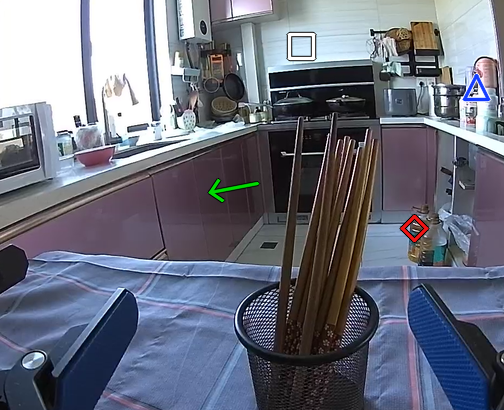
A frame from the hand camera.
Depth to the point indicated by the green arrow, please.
Its depth is about 1.78m.
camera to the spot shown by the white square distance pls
About 2.74m.
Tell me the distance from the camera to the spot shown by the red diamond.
1.79m, roughly.
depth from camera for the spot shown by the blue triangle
Maybe 1.51m.
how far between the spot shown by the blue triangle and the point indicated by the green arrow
Roughly 1.64m.
